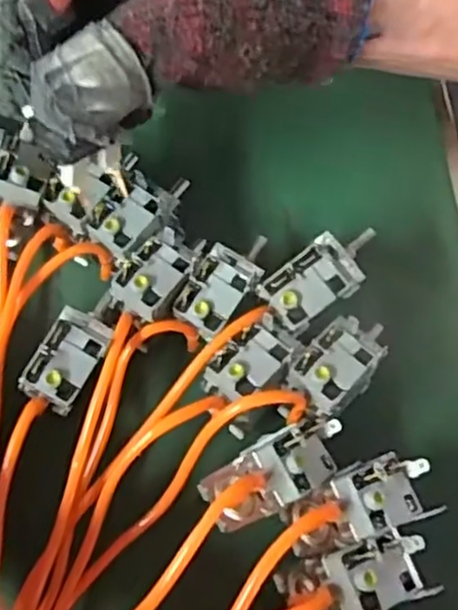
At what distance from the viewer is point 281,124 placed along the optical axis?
35.6 centimetres

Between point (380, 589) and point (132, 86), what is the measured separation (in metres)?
0.200

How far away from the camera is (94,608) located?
0.297 metres

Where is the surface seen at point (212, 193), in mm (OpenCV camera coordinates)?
(-9, -58, 346)

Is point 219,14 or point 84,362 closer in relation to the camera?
point 219,14

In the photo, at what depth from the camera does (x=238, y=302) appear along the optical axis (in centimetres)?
28.4

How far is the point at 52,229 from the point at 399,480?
0.176 m

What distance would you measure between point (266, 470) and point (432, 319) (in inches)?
4.93

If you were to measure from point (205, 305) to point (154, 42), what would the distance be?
4.26 inches

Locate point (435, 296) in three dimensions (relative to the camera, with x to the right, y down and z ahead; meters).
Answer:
(0.101, -0.005, 0.339)

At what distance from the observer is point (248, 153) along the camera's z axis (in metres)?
0.354

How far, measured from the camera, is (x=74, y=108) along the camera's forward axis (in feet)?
0.752

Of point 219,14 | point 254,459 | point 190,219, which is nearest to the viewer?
point 219,14

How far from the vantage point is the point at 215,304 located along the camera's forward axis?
283 millimetres

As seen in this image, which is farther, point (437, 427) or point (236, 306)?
point (437, 427)

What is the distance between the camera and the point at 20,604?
0.284 m

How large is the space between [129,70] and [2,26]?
0.162ft

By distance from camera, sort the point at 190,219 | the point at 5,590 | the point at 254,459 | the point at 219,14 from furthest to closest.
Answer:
the point at 190,219 → the point at 5,590 → the point at 254,459 → the point at 219,14

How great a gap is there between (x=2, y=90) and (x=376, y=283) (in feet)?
0.647

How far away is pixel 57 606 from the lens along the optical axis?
28.8 cm

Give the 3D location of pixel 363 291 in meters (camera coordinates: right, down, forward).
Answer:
(0.066, -0.007, 0.337)

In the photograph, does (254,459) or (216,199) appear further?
(216,199)

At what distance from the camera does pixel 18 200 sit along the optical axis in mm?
283
